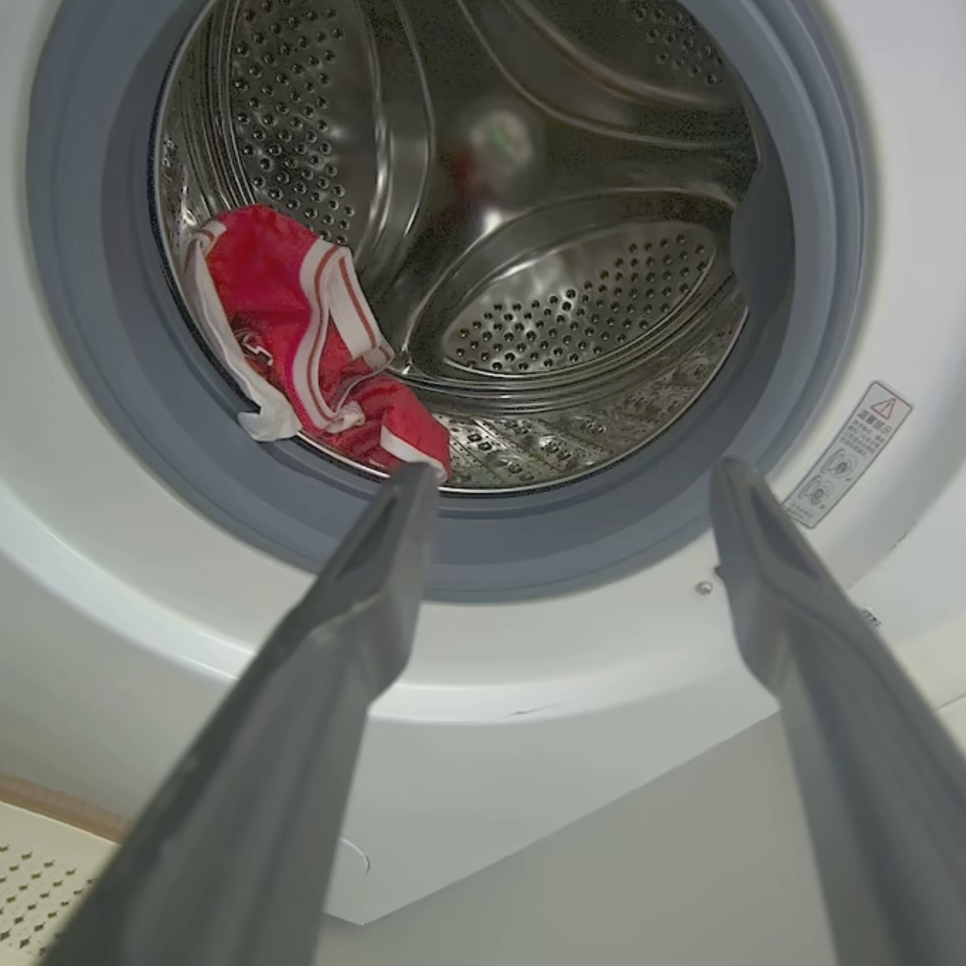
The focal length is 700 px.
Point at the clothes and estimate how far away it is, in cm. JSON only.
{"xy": [308, 337], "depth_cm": 42.7}
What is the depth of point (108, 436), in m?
0.327
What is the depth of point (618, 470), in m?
0.408
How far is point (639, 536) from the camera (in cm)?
36.8
